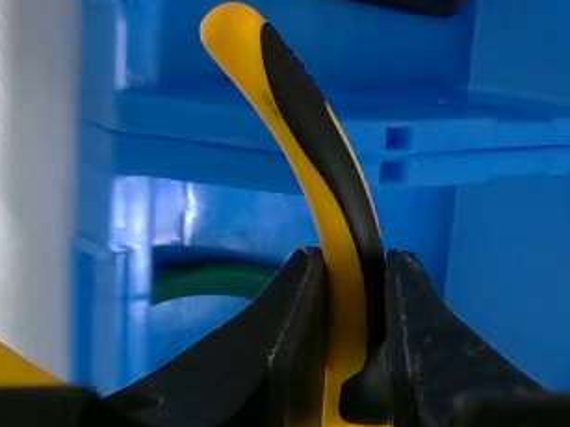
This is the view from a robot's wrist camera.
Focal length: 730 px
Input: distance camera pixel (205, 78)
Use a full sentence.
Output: In camera coordinates, pixel (205, 78) has a depth of 28.7 cm.
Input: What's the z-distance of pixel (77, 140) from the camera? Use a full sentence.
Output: The z-distance from the camera to pixel (77, 140) is 28.4 cm.
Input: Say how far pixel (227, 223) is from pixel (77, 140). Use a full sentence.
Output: distance from pixel (227, 223) to pixel (77, 140) is roughly 7.3 cm
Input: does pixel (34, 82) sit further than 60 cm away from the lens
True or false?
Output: false
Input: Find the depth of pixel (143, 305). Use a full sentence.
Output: The camera sees pixel (143, 305) at a depth of 25.1 cm.
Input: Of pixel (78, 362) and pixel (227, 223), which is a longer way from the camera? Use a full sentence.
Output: Depth comparison of pixel (78, 362) and pixel (227, 223): the farther is pixel (227, 223).
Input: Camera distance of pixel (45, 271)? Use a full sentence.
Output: Seen from the camera, pixel (45, 271) lies at a depth of 29.0 cm.
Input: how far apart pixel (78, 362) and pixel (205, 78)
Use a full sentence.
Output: The straight-line distance between pixel (78, 362) and pixel (205, 78) is 11.6 cm.
